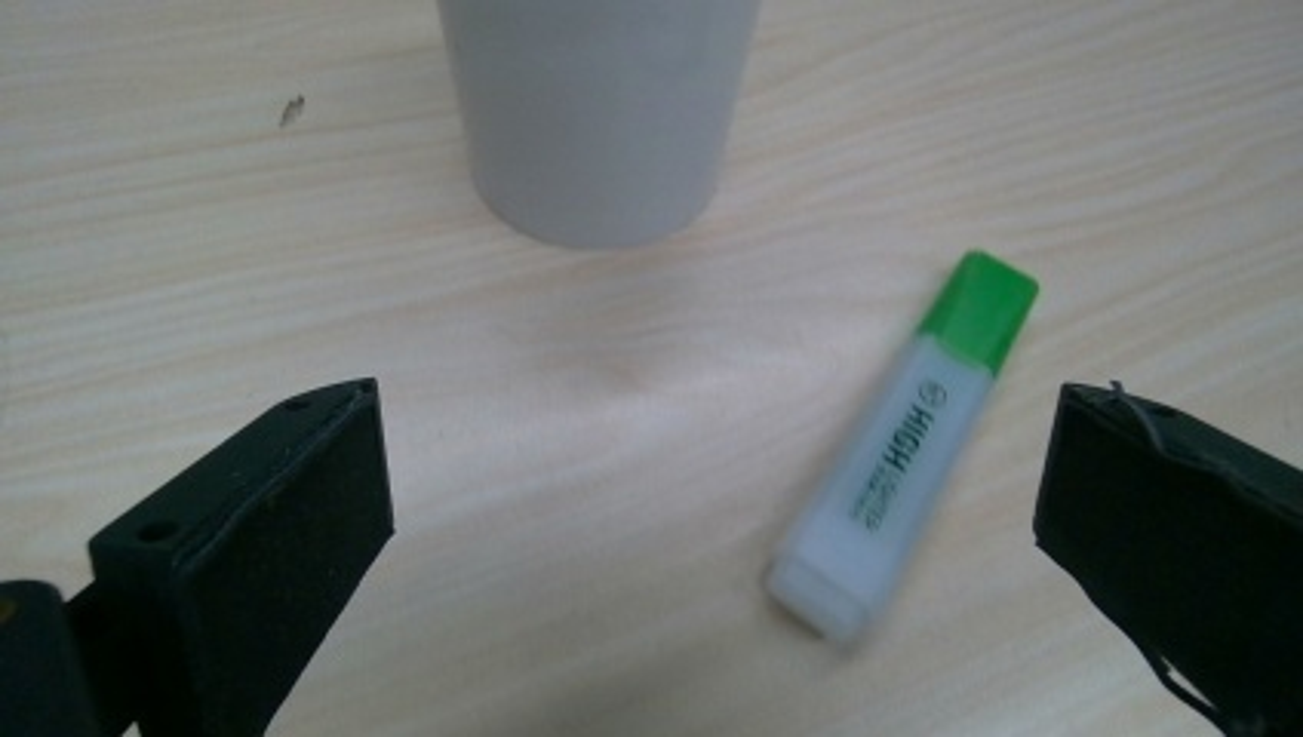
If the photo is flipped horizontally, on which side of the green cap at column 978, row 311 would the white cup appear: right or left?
Right.
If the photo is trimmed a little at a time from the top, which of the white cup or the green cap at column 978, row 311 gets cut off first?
The white cup.
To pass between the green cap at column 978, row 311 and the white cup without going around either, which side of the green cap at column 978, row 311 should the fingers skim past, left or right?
Left.
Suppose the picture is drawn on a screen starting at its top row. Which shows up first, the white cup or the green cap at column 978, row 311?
The white cup.
